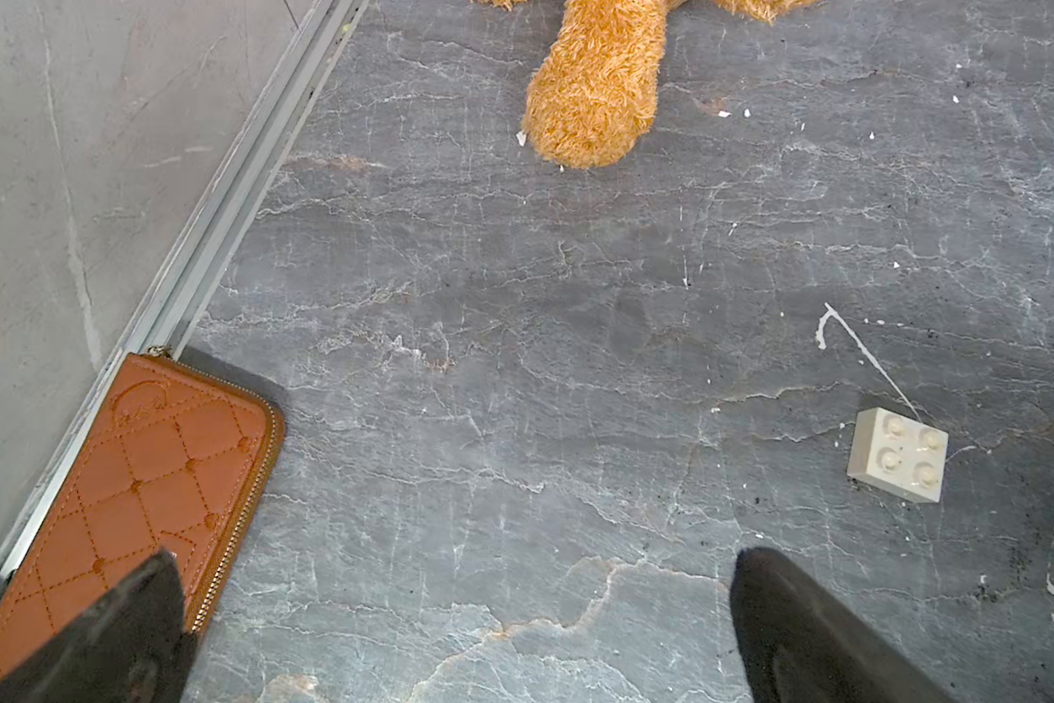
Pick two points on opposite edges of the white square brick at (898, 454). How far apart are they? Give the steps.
True size ≈ 3.5 cm
Edges: (885, 490), (913, 419)
Size in pixels = sqrt((913 - 885)^2 + (490 - 419)^2) = 76 px
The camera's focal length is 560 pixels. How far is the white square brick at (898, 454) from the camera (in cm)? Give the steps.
Depth = focal length * true size / size in pixels = 560 * 3.5 / 76 = 25.8 cm
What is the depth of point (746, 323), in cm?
31.5
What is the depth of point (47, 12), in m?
0.289
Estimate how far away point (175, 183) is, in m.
0.408
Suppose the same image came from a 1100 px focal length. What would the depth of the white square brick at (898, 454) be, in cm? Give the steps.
Depth = focal length * true size / size in pixels = 1100 * 3.5 / 76 = 50.7 cm
